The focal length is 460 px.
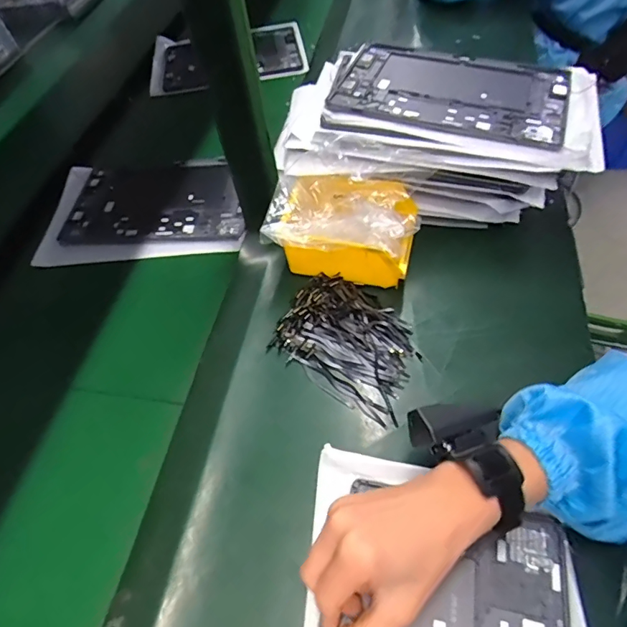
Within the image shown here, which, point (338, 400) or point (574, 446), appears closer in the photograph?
point (574, 446)

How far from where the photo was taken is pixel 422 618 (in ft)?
1.13

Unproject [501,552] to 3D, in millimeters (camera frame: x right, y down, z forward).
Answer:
(147, 186, 362)

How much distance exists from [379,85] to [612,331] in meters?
0.82

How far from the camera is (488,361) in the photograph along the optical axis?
47.5 centimetres

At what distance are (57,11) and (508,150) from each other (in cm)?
109.5

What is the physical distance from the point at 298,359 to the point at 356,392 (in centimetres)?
7.0

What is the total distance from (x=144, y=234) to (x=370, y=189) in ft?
0.99

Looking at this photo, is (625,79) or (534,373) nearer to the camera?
(534,373)

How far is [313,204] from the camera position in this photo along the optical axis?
1.647 feet

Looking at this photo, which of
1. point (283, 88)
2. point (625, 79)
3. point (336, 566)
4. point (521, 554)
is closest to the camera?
point (336, 566)

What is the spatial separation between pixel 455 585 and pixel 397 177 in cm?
39.1

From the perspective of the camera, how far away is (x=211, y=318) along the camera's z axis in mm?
516

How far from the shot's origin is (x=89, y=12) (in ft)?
3.56

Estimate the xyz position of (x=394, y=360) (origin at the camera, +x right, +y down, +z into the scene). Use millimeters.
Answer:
(81, 47, 466)

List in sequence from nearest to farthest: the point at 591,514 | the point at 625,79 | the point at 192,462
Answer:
the point at 591,514
the point at 192,462
the point at 625,79

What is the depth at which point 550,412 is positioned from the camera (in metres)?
0.35

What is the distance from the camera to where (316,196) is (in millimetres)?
495

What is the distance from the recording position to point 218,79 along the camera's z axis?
16.86 inches

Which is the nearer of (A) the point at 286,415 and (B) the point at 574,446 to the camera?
(B) the point at 574,446

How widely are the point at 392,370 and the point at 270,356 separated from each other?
12.5 cm

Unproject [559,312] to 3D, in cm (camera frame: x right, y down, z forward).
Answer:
(27.0, -0.1, 51.1)

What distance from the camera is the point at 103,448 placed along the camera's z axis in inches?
17.69
